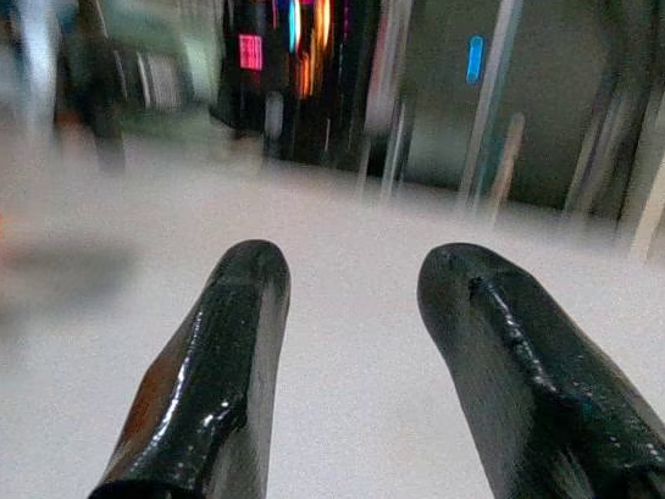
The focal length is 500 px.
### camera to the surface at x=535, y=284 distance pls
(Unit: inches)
3.1 inches

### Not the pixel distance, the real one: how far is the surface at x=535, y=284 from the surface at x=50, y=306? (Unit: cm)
37.2 centimetres

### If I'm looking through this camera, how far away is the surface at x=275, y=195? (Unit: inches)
31.5 inches

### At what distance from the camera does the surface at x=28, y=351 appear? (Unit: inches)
12.1 inches

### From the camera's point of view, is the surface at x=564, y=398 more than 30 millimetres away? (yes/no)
Yes

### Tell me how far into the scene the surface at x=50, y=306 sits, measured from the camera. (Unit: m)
0.360 metres

